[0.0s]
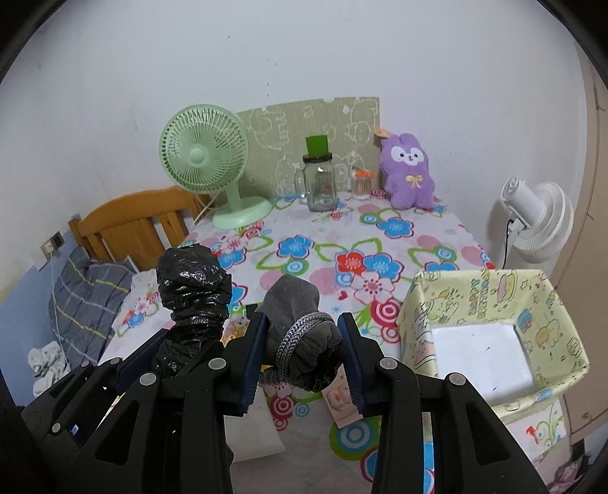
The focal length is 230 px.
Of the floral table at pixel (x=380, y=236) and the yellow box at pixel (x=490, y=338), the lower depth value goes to the yellow box.
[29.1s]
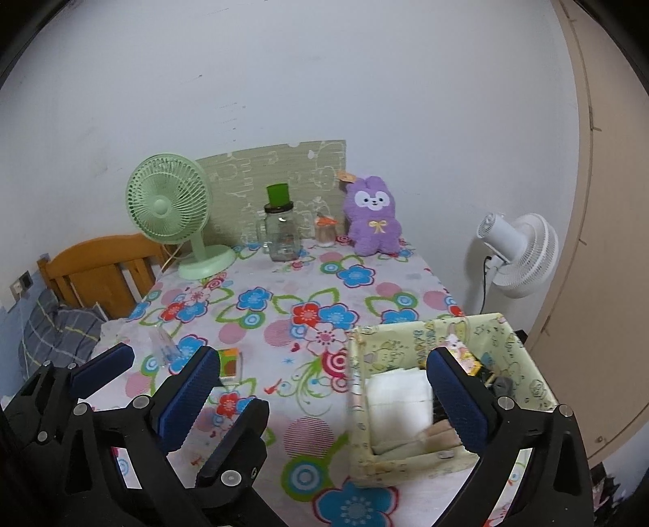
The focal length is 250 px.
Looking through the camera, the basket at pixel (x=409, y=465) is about 0.129 metres away.
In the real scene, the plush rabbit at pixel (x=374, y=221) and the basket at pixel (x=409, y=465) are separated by 0.534 metres, point to point.
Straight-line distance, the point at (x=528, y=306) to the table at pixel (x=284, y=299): 1.256 metres.
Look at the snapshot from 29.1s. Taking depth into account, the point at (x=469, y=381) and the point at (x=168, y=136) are 0.818 metres apart.
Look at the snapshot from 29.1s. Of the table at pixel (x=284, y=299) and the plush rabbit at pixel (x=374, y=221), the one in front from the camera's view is the table.
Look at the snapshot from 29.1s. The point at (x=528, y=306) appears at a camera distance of 0.974 metres.
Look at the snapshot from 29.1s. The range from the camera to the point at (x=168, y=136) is 0.537 metres.
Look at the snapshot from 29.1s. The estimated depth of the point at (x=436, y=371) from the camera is 0.098 metres.
